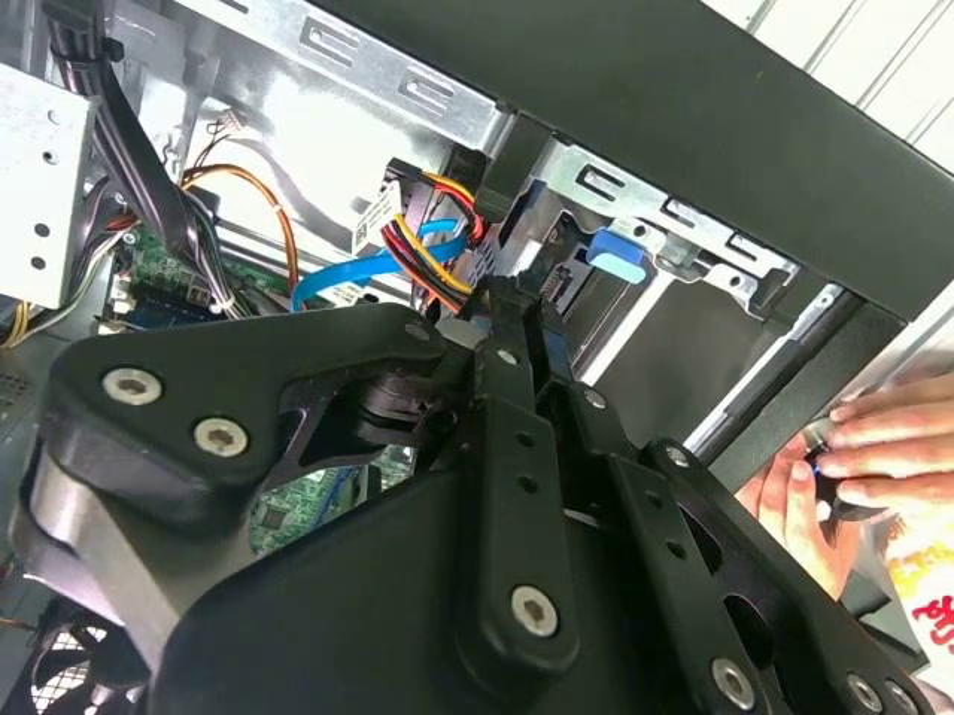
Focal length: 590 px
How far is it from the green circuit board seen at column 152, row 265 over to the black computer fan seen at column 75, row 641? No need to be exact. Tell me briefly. The distance is about 233 millimetres.
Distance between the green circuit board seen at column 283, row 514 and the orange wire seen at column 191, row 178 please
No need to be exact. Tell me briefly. 242 millimetres or so.
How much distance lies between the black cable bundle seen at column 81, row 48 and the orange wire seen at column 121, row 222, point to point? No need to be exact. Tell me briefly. 143 millimetres or so.
